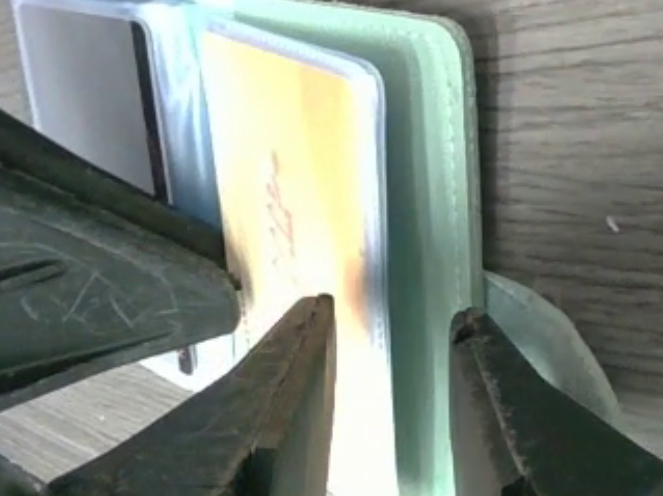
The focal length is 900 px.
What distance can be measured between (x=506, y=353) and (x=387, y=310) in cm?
4.0

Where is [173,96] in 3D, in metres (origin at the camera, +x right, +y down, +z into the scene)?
(-0.032, -0.031, 0.187)

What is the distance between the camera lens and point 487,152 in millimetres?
141

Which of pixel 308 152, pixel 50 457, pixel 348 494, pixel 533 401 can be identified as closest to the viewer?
pixel 533 401

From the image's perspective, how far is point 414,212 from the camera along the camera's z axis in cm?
14.7

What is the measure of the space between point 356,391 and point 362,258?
28 mm

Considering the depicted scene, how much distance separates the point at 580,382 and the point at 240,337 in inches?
3.19

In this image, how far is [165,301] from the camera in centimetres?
18.4

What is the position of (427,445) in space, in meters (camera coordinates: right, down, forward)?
(0.018, 0.036, 0.163)

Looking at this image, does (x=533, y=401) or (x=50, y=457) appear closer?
(x=533, y=401)

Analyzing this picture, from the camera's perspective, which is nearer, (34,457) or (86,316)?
(86,316)

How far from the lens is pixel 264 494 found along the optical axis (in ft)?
0.275

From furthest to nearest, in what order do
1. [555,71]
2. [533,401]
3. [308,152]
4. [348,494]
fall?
[348,494] → [308,152] → [555,71] → [533,401]

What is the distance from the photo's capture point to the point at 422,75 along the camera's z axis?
138 mm

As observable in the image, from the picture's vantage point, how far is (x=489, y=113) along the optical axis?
5.44 inches

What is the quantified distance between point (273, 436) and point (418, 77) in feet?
0.221

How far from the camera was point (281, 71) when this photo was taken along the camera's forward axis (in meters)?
0.153

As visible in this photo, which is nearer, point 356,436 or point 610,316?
point 610,316

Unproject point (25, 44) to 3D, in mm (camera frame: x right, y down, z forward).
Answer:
(-77, -52, 233)

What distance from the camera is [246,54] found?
0.522ft

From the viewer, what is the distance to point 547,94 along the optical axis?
0.422ft

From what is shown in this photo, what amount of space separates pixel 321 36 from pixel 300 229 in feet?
0.114
